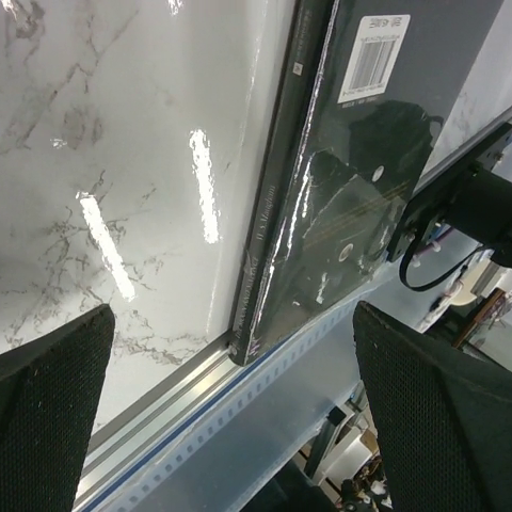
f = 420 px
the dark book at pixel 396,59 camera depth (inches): 7.1
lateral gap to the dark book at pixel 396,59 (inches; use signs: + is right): 2.8
